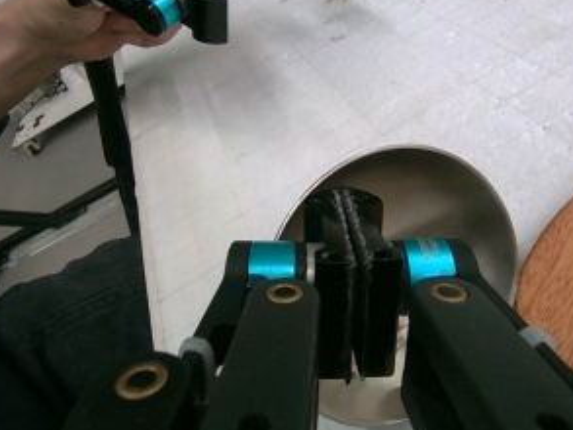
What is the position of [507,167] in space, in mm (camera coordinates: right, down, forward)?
(80, -17, 152)

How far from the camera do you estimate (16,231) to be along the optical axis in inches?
60.62

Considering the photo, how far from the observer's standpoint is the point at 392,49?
0.746 ft

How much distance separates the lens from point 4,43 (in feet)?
0.927

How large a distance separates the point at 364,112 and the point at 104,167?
166.8 cm

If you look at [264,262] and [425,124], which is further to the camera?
[425,124]

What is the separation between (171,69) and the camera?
0.330 meters

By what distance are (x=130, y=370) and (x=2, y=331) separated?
0.949 feet

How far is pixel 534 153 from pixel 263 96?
15.1 cm

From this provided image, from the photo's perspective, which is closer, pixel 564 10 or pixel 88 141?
pixel 564 10

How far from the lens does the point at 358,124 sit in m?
0.200

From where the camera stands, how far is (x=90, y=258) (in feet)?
1.046

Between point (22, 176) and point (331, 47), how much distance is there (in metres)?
2.089

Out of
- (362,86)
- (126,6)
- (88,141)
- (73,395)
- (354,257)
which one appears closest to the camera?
(354,257)

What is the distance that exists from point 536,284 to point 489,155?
61 mm

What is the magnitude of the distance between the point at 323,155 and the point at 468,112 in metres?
0.065

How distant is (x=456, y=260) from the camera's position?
7.6 cm

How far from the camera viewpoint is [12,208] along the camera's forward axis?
177.2cm

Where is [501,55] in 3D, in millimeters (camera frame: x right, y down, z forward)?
(99, -73, 190)

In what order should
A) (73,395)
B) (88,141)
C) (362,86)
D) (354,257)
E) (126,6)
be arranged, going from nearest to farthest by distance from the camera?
(354,257) → (126,6) → (362,86) → (73,395) → (88,141)

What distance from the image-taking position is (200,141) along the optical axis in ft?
0.806

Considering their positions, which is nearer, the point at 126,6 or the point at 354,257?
the point at 354,257

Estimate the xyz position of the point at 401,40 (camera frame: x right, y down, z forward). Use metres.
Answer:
(0.063, -0.096, 0.230)
